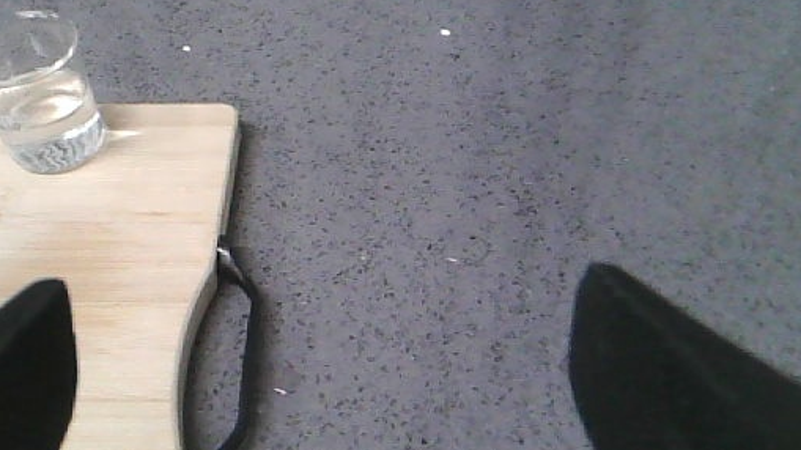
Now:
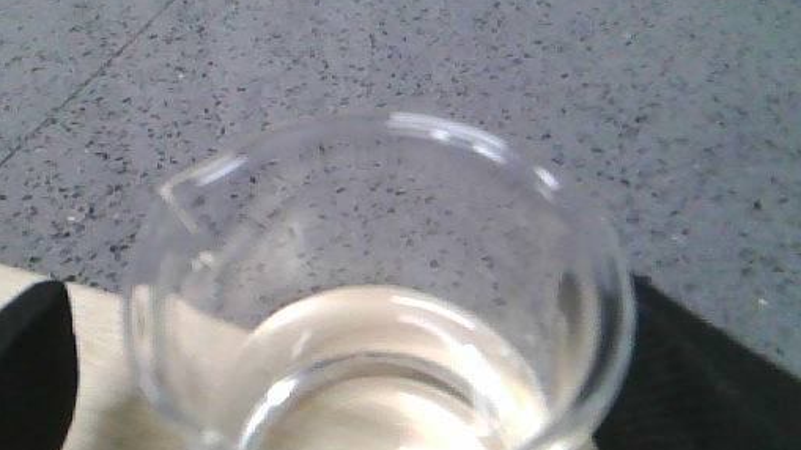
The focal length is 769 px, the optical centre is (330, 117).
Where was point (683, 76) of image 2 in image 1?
out of view
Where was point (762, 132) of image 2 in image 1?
[230, 1]
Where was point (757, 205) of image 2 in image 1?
[219, 30]
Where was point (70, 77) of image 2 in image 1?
out of view
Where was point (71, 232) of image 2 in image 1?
out of view
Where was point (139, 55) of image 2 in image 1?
out of view
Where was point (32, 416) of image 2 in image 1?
on the gripper
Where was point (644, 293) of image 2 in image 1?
on the gripper
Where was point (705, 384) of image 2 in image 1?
on the gripper
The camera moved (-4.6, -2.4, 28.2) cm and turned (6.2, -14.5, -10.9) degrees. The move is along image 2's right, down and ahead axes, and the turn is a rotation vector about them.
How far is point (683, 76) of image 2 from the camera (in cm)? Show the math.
Same point in image 1: out of view, so can't triangulate
Estimated depth ~ 23.4 cm
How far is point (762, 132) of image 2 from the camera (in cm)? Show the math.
Same point in image 1: (230, 1)
Lens distortion: small
Corrected for the turn = (230, 1) rotated by (-6.2, 14.5, 10.9) degrees = (440, 87)
Shift in x = 440 - 762 = -322 px
Pixels from centre = 440 - 330 = 110 px
Depth = (focal length * move right - pixels from centre * move ahead) / shift = (769 * (-4.6) - 110 * 28.2) / (-322) = (-3537.4 - 3102) / (-322) = -6639.4 / (-322) = 20.6 cm
